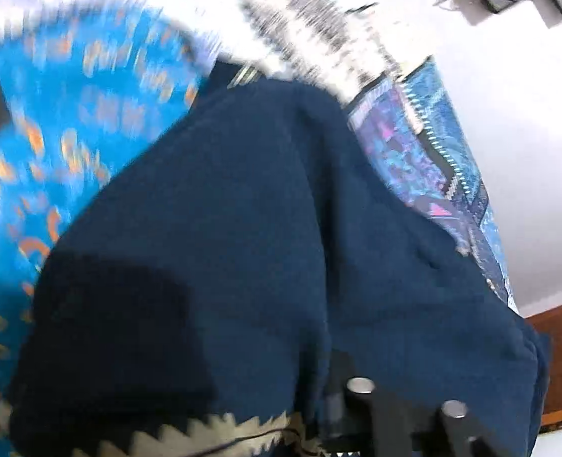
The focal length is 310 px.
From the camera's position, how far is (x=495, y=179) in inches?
50.00

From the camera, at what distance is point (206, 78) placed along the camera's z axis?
18.5 cm

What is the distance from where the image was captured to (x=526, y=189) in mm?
1219

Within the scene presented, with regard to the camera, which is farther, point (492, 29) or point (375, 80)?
point (492, 29)

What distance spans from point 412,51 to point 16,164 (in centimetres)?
58.3

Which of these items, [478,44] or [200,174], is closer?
[200,174]

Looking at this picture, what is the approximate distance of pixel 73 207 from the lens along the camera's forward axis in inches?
4.44

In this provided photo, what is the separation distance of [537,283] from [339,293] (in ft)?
7.445

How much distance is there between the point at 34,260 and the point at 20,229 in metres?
0.014

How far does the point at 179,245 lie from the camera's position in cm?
9.7

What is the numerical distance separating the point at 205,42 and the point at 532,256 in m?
2.083

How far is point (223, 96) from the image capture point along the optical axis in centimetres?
14.7

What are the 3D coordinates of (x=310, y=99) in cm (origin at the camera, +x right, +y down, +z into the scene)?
(1.8, -8.0, 17.9)

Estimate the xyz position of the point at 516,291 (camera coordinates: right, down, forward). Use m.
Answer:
(1.672, 0.408, 1.678)

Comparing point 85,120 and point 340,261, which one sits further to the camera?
point 340,261

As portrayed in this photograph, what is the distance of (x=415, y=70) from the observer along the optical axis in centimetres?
45.6

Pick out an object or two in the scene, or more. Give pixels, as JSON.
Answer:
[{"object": "navy cloth", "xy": [255, 237]}]

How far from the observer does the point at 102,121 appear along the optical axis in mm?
128
